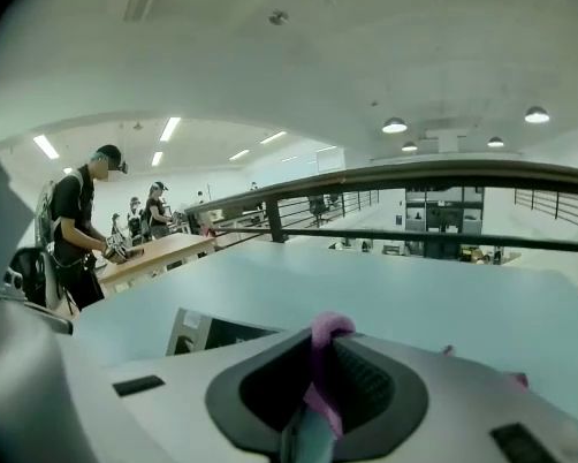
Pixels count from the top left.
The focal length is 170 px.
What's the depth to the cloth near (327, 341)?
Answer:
0.09 metres.
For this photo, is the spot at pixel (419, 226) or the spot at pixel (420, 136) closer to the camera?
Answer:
The spot at pixel (420, 136).
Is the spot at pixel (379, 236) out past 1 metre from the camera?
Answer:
No.
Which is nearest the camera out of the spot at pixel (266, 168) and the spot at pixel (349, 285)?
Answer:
The spot at pixel (349, 285).
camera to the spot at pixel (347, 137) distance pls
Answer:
4.36 metres.
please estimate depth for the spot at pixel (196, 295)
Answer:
0.44 metres.
